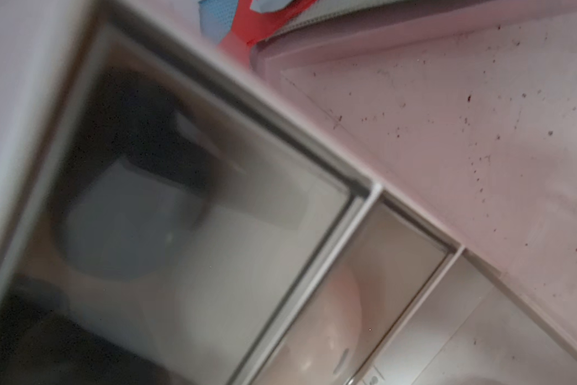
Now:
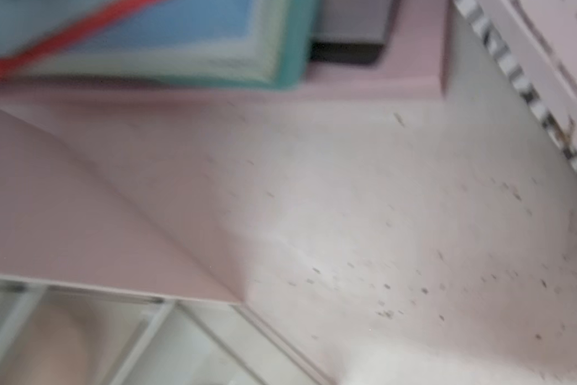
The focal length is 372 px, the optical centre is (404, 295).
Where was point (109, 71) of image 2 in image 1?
out of view
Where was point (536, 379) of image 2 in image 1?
out of view
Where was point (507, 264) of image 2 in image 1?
out of view
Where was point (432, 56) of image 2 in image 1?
out of view
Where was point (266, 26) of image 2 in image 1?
out of view
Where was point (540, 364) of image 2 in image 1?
out of view
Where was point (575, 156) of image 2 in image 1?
out of view
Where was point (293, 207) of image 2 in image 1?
out of view
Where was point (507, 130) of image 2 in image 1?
out of view
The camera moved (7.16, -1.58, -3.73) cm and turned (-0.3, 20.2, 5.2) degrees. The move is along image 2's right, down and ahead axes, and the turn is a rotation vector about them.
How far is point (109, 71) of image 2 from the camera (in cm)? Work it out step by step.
Match in image 1: out of view, so can't triangulate
Depth ≈ 18.9 cm
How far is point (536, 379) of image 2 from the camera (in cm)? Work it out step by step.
Match in image 1: out of view, so can't triangulate
Depth ≈ 17.3 cm
